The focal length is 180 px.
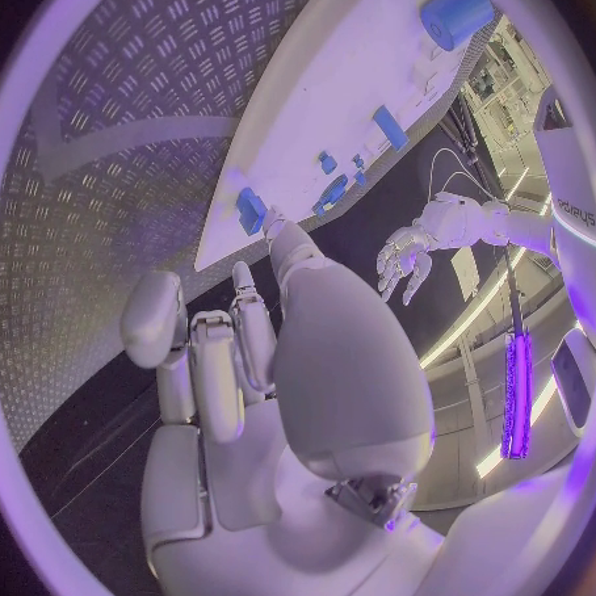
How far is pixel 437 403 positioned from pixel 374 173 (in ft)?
9.88

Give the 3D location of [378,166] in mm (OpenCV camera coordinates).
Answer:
(244, -316, 444)

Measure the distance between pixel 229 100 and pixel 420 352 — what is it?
149.2 cm

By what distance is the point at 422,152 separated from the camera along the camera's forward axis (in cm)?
60.6

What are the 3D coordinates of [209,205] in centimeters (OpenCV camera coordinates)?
(-6.8, -5.7, 11.9)

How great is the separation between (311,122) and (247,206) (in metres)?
0.07

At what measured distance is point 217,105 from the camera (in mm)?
60

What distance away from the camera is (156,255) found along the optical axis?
0.11 metres

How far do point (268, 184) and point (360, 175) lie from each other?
27.6cm

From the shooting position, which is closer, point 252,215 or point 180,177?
point 180,177

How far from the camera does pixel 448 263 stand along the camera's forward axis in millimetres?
965

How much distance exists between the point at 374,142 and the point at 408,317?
1.14 meters

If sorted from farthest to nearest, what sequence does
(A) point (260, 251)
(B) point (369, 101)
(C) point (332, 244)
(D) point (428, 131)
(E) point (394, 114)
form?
1. (C) point (332, 244)
2. (D) point (428, 131)
3. (A) point (260, 251)
4. (E) point (394, 114)
5. (B) point (369, 101)

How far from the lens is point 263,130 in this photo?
76 millimetres

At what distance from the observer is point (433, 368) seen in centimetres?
218.9

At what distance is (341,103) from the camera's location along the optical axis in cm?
8.8

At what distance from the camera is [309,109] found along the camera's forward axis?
0.08 metres

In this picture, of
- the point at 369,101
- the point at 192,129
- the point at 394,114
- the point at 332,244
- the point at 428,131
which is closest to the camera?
the point at 192,129

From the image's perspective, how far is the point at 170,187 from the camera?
0.08 metres

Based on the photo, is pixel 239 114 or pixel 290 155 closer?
pixel 239 114

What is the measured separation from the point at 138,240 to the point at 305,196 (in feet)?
0.70

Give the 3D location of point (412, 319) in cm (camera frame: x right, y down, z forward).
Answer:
(80.9, 12.6, 109.5)

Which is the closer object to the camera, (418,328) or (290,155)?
(290,155)
